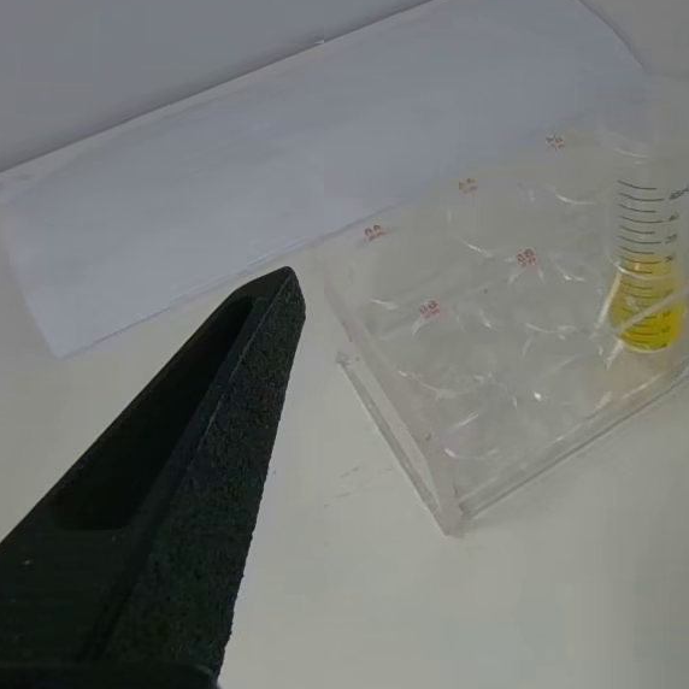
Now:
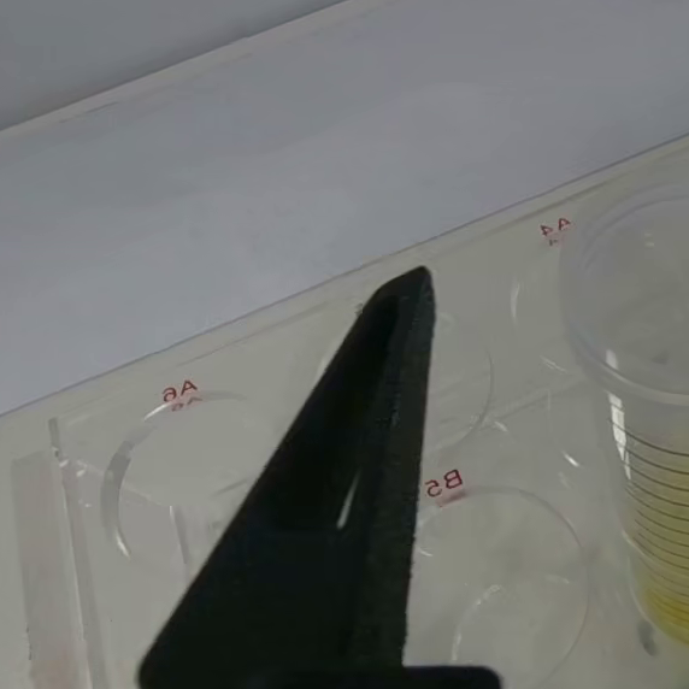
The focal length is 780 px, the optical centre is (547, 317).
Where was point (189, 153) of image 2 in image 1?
[266, 135]
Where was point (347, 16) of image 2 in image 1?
[356, 42]
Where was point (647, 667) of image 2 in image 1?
[617, 389]
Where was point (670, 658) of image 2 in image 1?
[629, 383]
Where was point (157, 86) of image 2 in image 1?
[227, 92]
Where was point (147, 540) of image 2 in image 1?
[301, 363]
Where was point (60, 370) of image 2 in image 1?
[212, 274]
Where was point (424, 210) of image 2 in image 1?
[438, 162]
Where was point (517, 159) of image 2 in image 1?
[492, 129]
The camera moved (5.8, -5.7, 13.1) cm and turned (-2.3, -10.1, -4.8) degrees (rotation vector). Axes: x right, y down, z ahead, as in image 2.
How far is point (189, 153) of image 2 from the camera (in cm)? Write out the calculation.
Match in image 1: (266, 135)
Lens distortion: small
With the camera's turn undone = (266, 135) rotated by (2.3, 10.1, 4.8) degrees = (428, 94)
Disparity in x = 428 - 189 = 239 px
Pixels from centre = 428 - 547 = -119 px
Depth = (focal length · move right - pixels from centre · move ahead) / disparity = (780 · 5.8 - (-119) · 13.1) / 239 = (4524 - (-1558.9)) / 239 = 6082.9 / 239 = 25.5 cm
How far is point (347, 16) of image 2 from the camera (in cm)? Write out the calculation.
Match in image 1: (356, 42)
Lens distortion: small
With the camera's turn undone = (356, 42) rotated by (2.3, 10.1, 4.8) degrees = (520, 4)
Disparity in x = 520 - 347 = 173 px
Pixels from centre = 520 - 547 = -27 px
Depth = (focal length · move right - pixels from centre · move ahead) / disparity = (780 · 5.8 - (-27) · 13.1) / 173 = (4524 - (-353.7)) / 173 = 4877.7 / 173 = 28.2 cm
